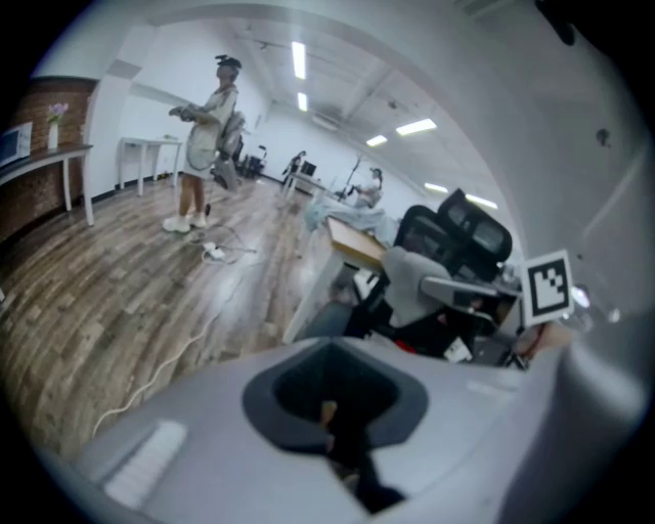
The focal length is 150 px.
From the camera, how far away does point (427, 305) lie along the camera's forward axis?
20.0 cm

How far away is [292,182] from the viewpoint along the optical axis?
171.34 inches

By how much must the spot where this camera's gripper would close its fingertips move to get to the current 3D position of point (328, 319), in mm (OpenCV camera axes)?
(-8, 87, 255)

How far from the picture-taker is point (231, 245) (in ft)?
4.556

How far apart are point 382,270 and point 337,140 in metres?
5.964

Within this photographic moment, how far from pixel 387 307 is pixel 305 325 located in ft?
2.252

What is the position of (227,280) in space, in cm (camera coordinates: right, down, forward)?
(-76.1, 13.7, 104.0)

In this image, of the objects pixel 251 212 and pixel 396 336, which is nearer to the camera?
pixel 396 336

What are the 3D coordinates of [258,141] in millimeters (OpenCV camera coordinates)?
(-2475, -4313, 4344)

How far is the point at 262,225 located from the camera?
2020mm

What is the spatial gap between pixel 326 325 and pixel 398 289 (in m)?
0.194

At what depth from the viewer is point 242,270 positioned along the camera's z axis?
1196 millimetres

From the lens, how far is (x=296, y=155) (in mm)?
4764

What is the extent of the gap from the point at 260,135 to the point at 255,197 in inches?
137.41

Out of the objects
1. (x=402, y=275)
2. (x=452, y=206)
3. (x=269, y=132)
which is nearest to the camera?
(x=402, y=275)

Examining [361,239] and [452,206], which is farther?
[361,239]

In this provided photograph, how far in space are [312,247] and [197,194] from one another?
5.029 ft

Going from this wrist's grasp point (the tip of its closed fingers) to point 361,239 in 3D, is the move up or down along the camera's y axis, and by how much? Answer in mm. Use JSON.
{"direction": "up", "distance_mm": 155}

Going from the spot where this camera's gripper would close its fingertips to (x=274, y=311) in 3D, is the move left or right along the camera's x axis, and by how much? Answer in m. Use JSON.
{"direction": "left", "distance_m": 0.386}

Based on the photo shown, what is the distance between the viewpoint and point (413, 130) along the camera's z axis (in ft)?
7.926

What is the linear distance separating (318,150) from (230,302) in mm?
5745

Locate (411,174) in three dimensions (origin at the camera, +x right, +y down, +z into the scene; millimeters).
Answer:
(3200, -3387, 4974)

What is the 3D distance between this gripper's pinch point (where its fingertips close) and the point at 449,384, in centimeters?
7.9

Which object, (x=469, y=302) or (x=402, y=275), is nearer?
(x=469, y=302)

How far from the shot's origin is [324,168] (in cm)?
501.2

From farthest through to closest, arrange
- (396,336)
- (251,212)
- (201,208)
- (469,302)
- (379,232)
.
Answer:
1. (251,212)
2. (201,208)
3. (379,232)
4. (396,336)
5. (469,302)

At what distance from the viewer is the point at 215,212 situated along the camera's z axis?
1.730 metres
